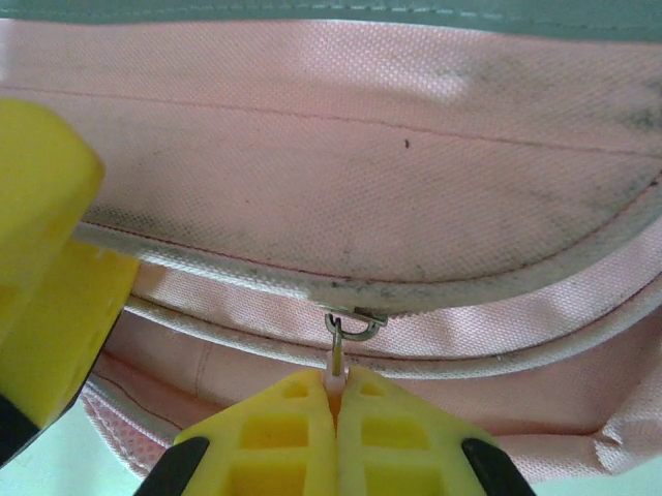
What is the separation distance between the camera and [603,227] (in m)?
0.096

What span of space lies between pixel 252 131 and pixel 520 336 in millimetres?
100

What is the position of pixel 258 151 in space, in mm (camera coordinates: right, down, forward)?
(-21, -29, 121)

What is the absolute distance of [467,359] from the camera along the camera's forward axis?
0.403ft

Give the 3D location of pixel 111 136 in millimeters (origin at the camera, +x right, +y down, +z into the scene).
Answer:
(-73, -37, 135)

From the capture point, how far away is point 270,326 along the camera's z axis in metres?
0.135

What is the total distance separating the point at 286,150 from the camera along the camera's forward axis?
0.119 m

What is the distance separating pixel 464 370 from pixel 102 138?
0.455ft

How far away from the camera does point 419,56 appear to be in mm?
114

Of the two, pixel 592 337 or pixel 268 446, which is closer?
pixel 268 446

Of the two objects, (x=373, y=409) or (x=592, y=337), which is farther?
(x=592, y=337)

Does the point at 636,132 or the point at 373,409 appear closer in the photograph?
the point at 373,409

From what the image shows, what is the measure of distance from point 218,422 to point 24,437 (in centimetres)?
7.4

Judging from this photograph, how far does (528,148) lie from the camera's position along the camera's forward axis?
4.12 inches

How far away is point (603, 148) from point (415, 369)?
0.079 m

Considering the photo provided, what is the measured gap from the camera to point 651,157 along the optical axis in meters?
0.098

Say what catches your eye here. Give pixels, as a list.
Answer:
- metal slider [352, 322]

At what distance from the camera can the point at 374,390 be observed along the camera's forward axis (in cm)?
8.1
